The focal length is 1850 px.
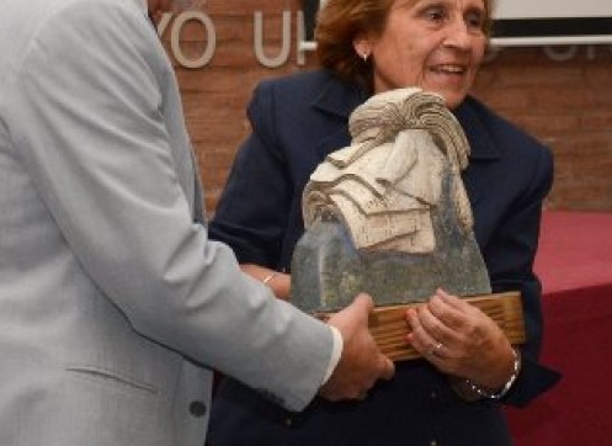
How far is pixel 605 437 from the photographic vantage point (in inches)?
138

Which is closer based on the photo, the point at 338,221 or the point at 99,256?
the point at 99,256

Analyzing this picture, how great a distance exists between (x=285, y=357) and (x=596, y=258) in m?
1.97

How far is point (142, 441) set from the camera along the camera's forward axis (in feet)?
6.26

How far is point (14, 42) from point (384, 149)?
0.59 m

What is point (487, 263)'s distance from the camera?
2.37 metres

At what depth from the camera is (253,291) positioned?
6.27ft

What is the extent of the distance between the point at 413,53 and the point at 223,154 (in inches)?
152

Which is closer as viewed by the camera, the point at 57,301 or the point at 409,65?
the point at 57,301

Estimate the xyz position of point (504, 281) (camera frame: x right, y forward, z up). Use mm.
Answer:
(252, 2371, -74)

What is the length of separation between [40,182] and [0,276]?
113 mm

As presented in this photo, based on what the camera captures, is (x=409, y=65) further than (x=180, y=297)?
Yes

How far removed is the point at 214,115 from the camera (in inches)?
243

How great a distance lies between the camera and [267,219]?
2.36 m

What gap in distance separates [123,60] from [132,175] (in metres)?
0.11

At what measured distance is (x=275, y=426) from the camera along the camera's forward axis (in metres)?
2.23

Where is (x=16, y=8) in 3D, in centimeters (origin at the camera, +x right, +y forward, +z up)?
(-29, 182, 21)

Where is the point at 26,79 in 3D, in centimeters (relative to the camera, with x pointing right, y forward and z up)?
(-27, 179, 14)

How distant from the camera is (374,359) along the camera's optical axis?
2.09 metres

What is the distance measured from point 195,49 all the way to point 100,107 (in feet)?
14.4

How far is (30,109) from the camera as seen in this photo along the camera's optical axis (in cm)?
179
